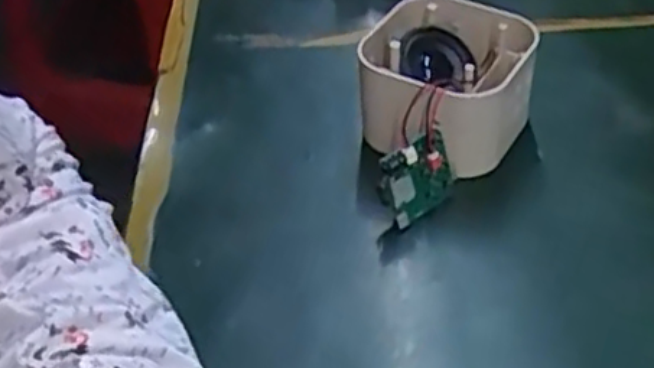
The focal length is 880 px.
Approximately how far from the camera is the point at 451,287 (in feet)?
1.43

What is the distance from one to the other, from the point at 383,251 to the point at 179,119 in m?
0.16

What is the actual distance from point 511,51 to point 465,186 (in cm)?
8.5

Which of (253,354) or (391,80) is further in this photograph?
(391,80)

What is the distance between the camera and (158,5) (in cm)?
125.4

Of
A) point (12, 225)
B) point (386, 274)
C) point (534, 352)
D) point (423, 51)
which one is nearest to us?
point (12, 225)

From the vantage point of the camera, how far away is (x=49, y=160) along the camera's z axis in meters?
0.39

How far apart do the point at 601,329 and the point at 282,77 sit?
10.13 inches

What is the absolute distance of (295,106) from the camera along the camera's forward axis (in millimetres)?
542

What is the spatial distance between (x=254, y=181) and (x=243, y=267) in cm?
6.4

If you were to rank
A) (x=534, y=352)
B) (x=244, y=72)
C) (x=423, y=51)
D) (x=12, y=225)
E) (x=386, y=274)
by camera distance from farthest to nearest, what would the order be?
1. (x=244, y=72)
2. (x=423, y=51)
3. (x=386, y=274)
4. (x=534, y=352)
5. (x=12, y=225)

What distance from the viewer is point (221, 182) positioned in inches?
19.58

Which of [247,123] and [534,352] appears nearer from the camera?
[534,352]

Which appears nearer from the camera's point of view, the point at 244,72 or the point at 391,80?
the point at 391,80

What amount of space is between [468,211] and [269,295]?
0.12 meters

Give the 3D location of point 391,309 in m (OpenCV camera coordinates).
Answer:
(0.032, 0.062, 0.429)

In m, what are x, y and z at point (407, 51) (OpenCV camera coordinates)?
(0.047, -0.077, 0.507)

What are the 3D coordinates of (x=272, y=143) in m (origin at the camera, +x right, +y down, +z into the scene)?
(-0.031, -0.023, 0.519)

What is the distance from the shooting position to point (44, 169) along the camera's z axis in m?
0.39

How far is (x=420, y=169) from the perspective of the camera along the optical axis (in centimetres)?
46.3

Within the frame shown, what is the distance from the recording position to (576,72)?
0.56 meters

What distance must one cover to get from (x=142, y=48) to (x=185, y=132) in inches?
32.50

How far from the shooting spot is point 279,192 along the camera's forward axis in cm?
48.9
